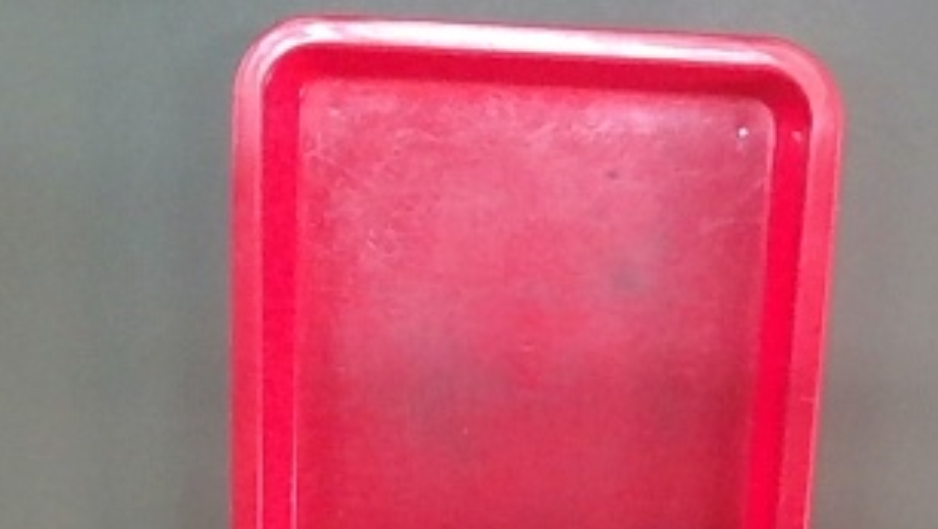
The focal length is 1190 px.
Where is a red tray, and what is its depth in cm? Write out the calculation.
Pixel: (536, 249)
Edge pixels: (234, 373), (814, 400)
Apparent span = sqrt((814 - 234)^2 + (400 - 373)^2) = 581 px
Physical span: about 26.2 cm
Distance from the camera = focal length * physical span / apparent span = 1190 * 26.2 / 581 = 53.7 cm
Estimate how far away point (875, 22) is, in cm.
53.3
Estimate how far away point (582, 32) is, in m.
0.52
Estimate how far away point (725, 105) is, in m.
0.54
